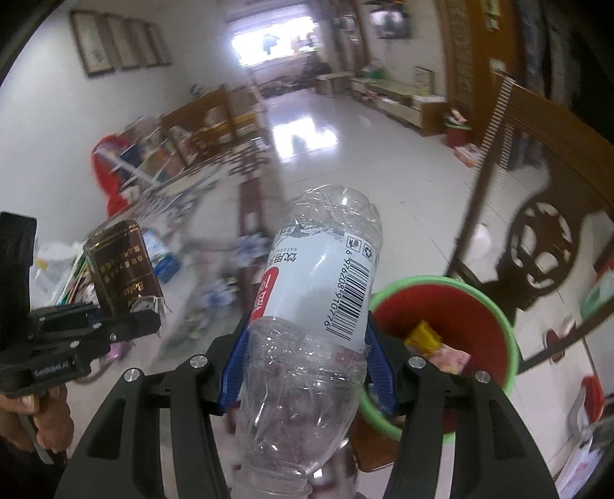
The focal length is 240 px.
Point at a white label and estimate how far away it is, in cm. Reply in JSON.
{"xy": [315, 307], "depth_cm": 8.8}
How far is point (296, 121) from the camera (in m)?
2.917
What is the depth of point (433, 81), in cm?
172.7
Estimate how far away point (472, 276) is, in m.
0.488
